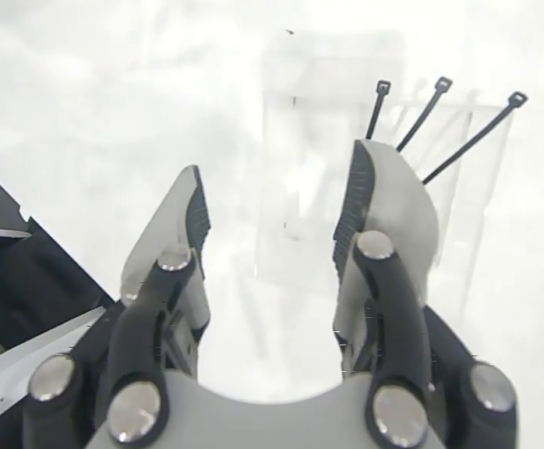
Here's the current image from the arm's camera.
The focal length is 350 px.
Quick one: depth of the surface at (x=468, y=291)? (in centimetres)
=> It's 19.1 cm away.
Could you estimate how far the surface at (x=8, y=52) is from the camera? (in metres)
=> 0.215 m from the camera.
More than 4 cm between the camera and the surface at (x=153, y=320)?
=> yep
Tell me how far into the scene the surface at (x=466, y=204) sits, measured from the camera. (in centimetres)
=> Looks like 17.3 cm.
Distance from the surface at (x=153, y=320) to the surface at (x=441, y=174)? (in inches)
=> About 6.0 in apart.
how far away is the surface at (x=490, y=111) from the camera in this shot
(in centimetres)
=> Depth: 15.3 cm.
